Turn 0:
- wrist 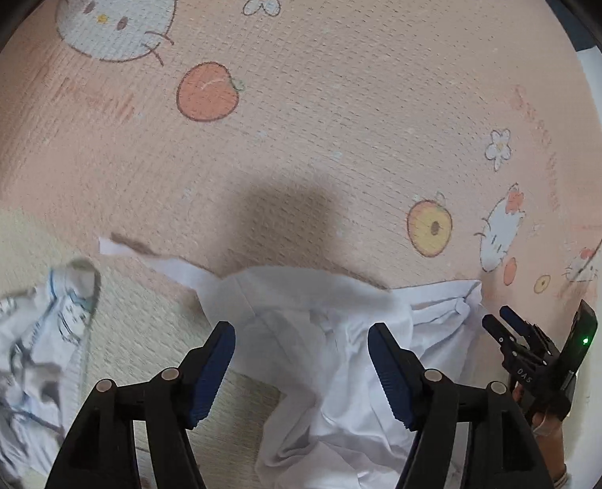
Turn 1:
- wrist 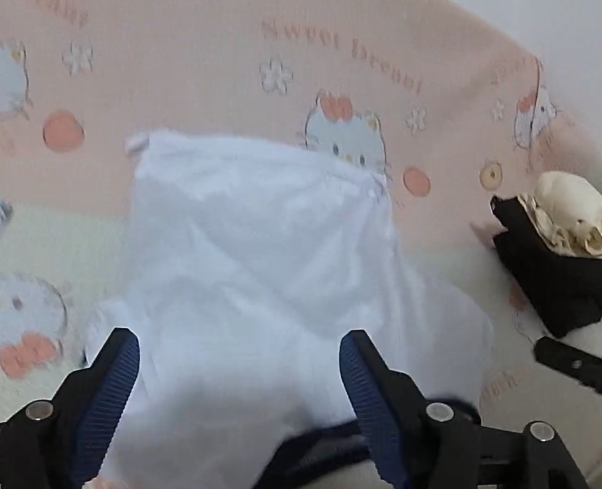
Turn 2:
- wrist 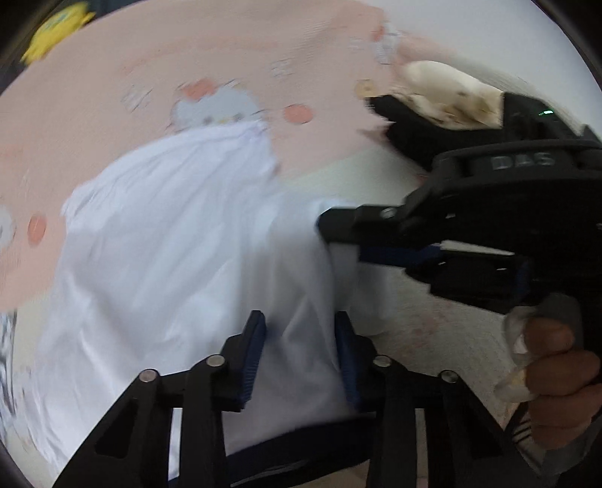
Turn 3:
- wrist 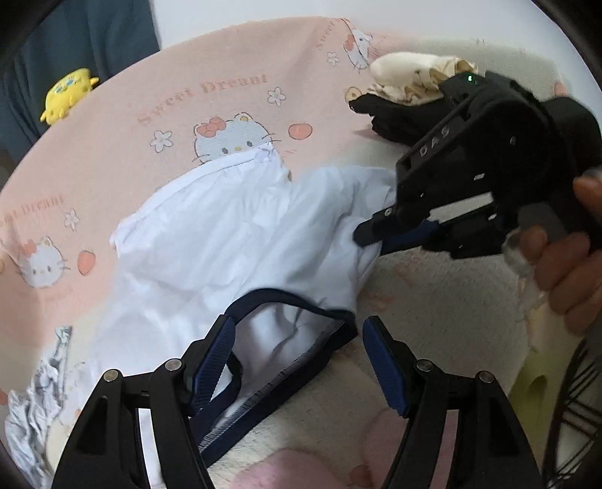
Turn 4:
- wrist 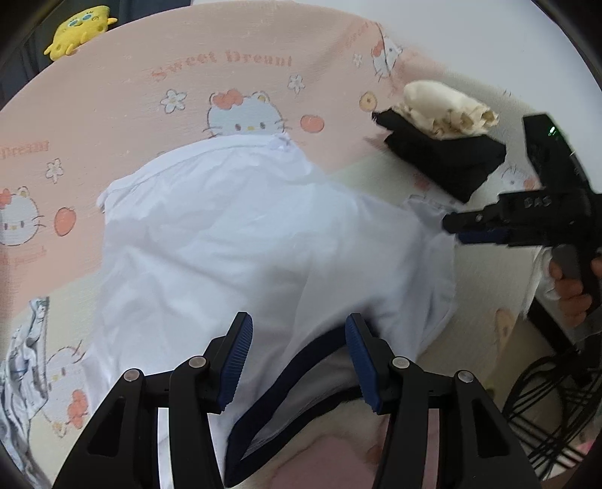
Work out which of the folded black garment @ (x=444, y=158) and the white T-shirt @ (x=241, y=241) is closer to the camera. the white T-shirt
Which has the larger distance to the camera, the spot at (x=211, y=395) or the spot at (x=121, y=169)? the spot at (x=121, y=169)
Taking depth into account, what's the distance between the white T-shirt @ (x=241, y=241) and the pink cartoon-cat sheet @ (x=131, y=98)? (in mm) 397 mm
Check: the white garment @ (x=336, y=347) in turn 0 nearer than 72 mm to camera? no
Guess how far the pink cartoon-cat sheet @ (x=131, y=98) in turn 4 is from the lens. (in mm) 288 mm
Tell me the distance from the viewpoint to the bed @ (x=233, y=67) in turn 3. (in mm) 432 mm
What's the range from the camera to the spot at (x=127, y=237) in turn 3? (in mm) 365 mm
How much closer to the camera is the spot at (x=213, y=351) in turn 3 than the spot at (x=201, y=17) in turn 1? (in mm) 414 mm
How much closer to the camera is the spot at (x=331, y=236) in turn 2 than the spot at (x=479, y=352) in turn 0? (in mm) 184 mm
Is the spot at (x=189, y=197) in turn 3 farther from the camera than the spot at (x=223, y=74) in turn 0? yes
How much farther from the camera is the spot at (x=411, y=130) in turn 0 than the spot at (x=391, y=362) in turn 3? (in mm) 147 mm
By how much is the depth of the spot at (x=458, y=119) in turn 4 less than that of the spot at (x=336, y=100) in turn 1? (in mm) 339 mm
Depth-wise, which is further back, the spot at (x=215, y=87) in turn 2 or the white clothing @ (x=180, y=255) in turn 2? the spot at (x=215, y=87) in turn 2
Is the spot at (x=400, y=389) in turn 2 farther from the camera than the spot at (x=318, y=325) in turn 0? no
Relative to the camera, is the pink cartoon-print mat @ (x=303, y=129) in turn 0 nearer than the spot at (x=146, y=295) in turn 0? no
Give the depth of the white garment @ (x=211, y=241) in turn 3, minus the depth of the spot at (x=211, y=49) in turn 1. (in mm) -238 mm
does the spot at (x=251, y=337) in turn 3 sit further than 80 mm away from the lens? yes
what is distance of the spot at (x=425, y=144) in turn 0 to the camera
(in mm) 230 mm
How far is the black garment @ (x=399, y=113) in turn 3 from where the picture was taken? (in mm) 282 mm
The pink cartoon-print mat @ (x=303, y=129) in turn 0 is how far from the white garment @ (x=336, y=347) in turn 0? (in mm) 202 mm
